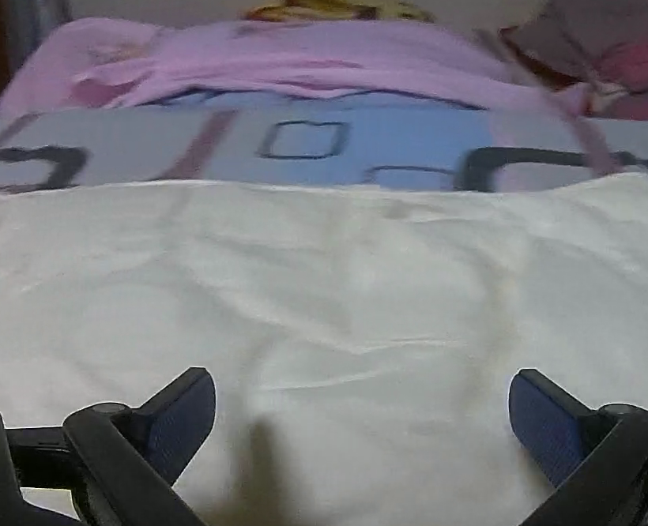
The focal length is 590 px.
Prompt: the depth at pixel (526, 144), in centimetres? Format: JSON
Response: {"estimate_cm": 46.1}

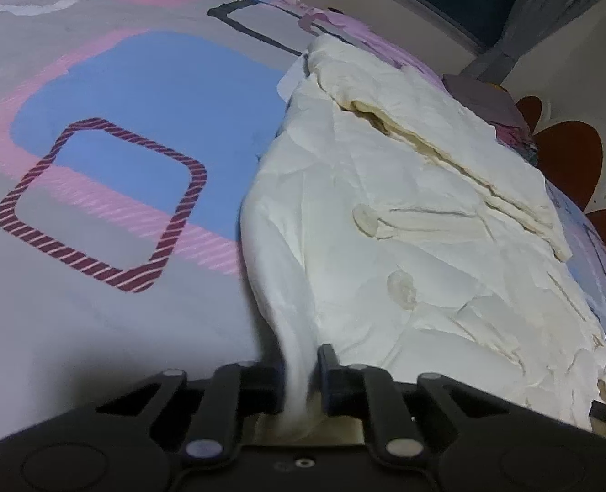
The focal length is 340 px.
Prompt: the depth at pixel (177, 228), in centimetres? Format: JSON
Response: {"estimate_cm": 17.0}

